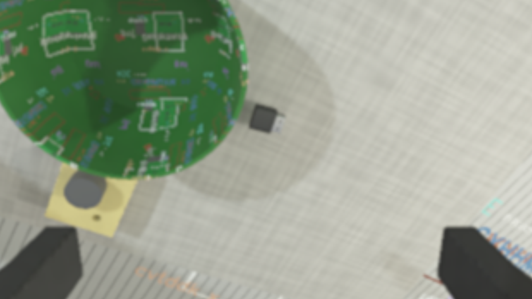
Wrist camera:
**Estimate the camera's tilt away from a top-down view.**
about 30 deg

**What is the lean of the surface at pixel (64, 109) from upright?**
about 11 deg

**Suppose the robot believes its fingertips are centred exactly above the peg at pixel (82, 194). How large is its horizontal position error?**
about 0.154m

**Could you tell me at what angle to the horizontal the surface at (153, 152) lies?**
about 84 deg

